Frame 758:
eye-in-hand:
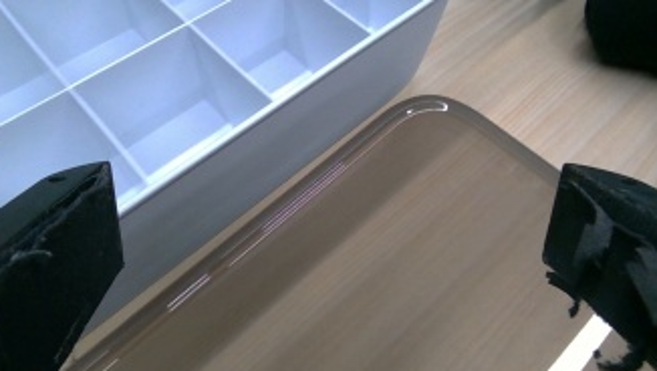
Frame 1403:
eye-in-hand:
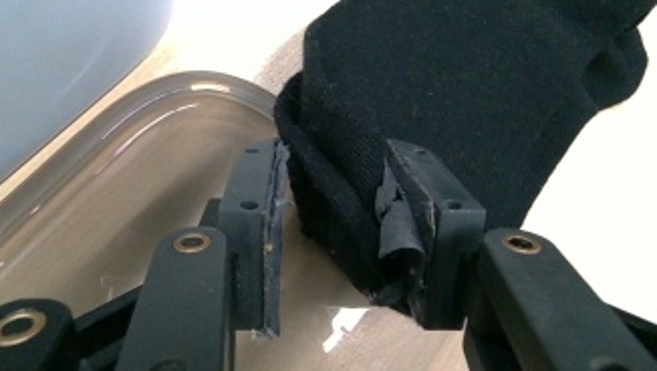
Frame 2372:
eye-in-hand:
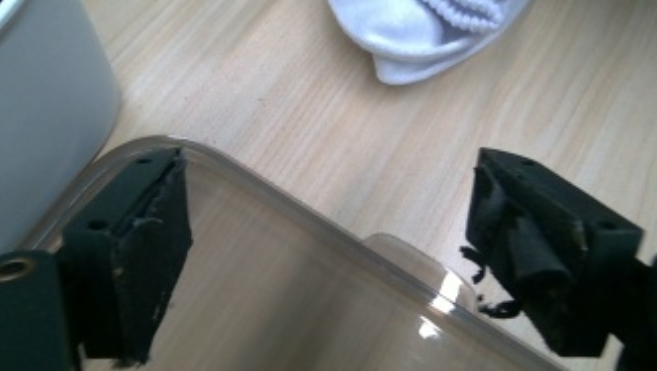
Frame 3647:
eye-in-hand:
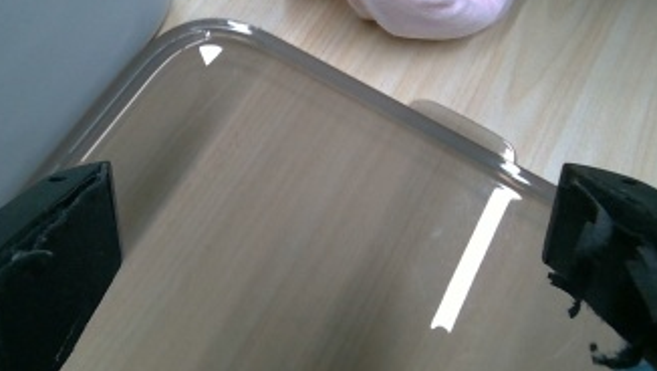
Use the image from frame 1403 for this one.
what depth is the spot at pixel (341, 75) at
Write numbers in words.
thirteen centimetres
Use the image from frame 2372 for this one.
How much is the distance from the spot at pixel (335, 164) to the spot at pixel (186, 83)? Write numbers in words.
seven centimetres
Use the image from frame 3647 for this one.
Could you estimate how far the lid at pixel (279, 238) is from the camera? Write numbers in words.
fifteen centimetres
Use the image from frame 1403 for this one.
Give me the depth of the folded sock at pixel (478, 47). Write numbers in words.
sixteen centimetres
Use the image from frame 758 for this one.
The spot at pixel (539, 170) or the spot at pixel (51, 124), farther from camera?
the spot at pixel (539, 170)
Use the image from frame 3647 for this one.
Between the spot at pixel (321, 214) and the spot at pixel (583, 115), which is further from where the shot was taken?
the spot at pixel (583, 115)
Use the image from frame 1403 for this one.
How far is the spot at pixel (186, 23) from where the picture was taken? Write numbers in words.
fourteen centimetres
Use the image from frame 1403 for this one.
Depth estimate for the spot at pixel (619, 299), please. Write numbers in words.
sixteen centimetres
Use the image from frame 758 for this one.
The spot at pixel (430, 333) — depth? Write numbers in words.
twenty centimetres
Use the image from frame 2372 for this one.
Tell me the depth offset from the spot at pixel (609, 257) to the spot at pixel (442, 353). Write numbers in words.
eight centimetres
